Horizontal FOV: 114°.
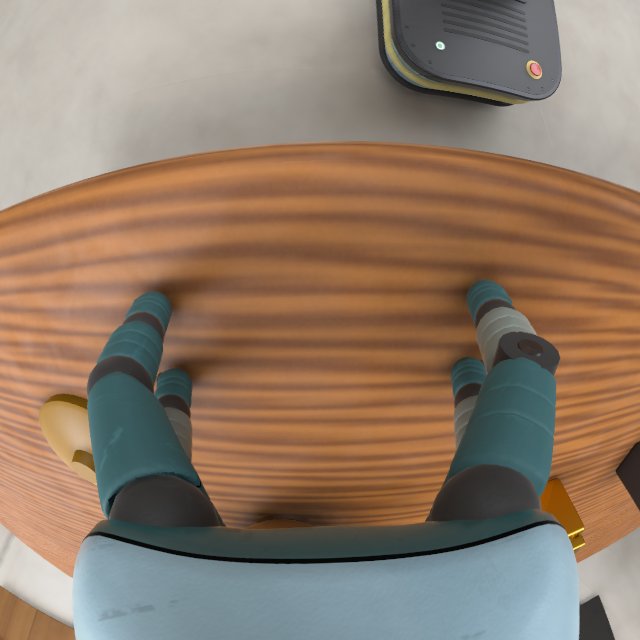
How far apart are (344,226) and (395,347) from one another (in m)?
0.056

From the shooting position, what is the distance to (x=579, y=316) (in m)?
0.130

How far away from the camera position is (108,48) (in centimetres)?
57.7

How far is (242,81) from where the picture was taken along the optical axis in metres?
0.686

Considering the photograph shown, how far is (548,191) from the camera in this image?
10.2cm

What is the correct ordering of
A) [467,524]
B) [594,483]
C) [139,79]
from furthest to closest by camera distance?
[139,79], [594,483], [467,524]

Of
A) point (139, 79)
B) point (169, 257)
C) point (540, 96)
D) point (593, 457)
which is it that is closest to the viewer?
point (169, 257)

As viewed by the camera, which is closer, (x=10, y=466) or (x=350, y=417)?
(x=350, y=417)

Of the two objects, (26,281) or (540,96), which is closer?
(26,281)

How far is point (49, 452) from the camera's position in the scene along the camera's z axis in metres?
0.181

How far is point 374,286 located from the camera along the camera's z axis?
0.121m

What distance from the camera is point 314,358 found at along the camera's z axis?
5.38 inches

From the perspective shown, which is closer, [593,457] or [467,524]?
[467,524]

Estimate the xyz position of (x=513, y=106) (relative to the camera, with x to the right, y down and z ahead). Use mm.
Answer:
(586, -647, 701)

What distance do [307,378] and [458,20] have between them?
0.775m

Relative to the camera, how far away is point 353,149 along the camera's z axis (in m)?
0.102

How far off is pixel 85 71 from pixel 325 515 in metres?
1.248

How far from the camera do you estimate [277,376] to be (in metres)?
0.141

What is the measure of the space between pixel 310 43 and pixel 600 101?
102.5 cm

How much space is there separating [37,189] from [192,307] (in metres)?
1.237

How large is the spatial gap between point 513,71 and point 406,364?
0.766 m

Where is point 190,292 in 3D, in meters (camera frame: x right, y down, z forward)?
(-0.052, -0.011, 0.121)

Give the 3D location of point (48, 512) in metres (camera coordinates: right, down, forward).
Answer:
(-0.344, 0.244, 0.252)
